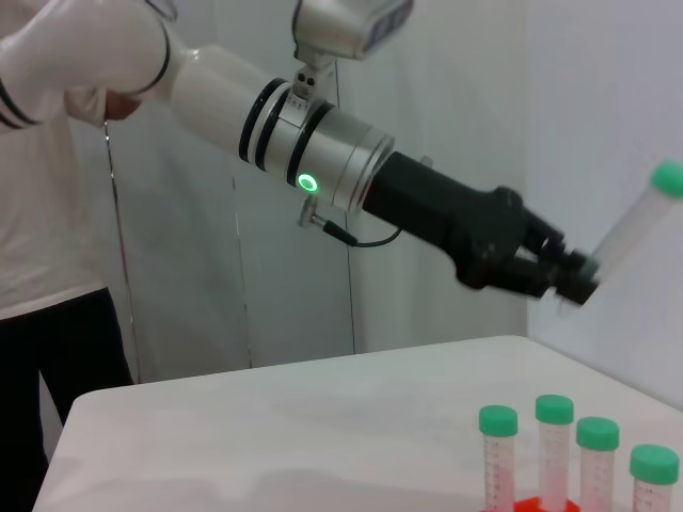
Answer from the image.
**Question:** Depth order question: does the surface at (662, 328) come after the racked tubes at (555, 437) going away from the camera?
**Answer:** Yep.

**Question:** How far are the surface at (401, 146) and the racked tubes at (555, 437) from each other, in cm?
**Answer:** 122 centimeters.

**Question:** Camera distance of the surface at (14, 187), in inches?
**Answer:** 44 inches.

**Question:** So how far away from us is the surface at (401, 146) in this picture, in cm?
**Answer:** 155 centimeters.

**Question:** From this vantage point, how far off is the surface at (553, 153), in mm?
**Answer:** 867 millimeters.

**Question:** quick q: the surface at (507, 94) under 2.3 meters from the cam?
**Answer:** Yep.

